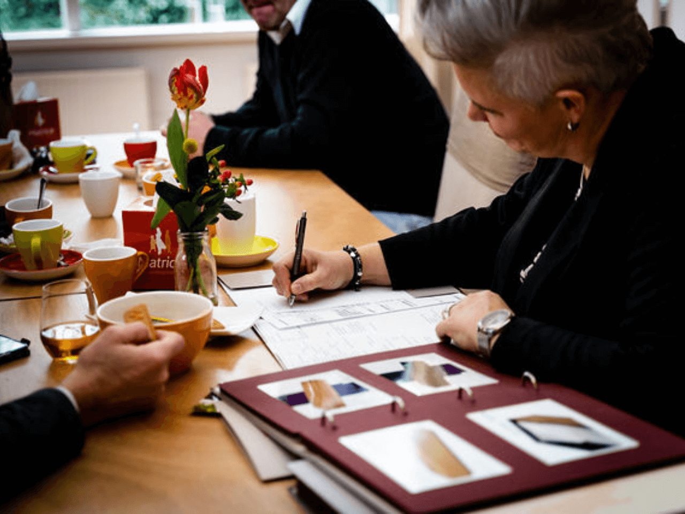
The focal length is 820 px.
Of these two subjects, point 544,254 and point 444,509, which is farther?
point 544,254

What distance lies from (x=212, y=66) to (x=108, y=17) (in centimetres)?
60

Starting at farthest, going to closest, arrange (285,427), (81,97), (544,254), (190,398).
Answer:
(81,97)
(544,254)
(190,398)
(285,427)

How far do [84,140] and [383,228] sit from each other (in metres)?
1.36

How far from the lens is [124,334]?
89 centimetres

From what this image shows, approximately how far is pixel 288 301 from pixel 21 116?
1535mm

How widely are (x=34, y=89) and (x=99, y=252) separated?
5.43 ft

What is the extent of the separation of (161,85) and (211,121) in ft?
6.70

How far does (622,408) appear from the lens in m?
0.92

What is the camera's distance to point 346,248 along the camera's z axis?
1.36 m

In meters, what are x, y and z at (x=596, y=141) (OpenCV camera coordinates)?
(0.34, -0.16, 1.10)

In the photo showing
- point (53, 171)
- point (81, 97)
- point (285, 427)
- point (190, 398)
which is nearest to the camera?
point (285, 427)

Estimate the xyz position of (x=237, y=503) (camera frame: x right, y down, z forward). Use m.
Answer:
(-0.09, 0.22, 0.73)

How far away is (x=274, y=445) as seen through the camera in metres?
0.82

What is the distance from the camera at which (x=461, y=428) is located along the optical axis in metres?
0.78

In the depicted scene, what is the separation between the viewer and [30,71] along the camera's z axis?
4.13 metres

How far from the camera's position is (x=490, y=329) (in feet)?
3.23

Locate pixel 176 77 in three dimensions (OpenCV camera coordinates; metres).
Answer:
(-0.23, -0.25, 1.15)

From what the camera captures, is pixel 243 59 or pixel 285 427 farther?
pixel 243 59

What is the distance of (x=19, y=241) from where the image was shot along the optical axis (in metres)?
1.37

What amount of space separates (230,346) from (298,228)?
30 cm

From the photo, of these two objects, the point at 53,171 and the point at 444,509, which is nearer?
the point at 444,509

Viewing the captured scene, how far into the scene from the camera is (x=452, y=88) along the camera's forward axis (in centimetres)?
369
